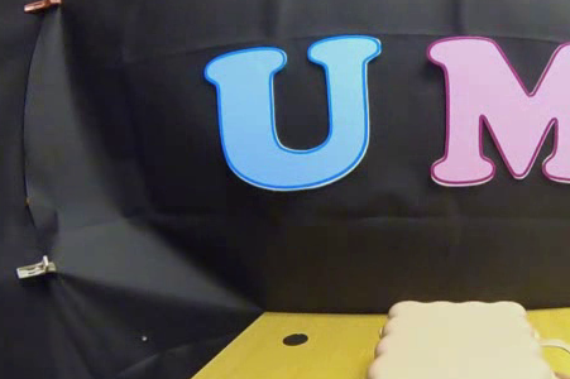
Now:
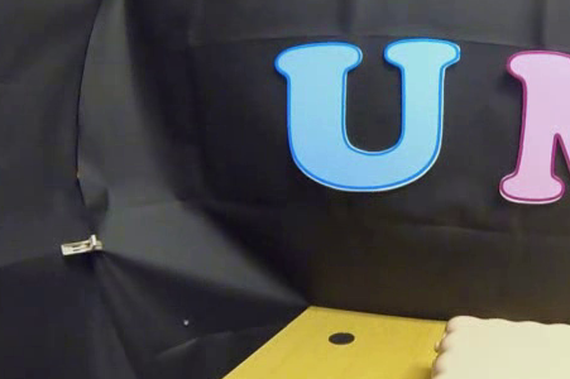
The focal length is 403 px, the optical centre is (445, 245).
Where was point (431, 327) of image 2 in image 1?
[379, 320]
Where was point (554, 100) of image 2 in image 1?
[476, 83]
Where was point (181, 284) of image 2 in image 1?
[135, 299]
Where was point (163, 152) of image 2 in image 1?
[107, 169]
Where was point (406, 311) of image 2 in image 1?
[356, 308]
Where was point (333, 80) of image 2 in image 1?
[260, 83]
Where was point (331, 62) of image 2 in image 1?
[258, 66]
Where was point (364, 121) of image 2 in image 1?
[293, 121]
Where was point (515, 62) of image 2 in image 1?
[435, 50]
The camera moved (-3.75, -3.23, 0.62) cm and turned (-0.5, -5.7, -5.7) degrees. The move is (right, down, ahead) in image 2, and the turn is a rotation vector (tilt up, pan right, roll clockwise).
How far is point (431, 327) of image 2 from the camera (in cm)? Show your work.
In image 1: (379, 320)
Lens distortion: too large to triangulate
Estimated depth ≈ 83.3 cm
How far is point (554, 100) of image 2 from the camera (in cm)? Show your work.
In image 1: (476, 83)
Lens distortion: too large to triangulate
Estimated depth ≈ 61.9 cm
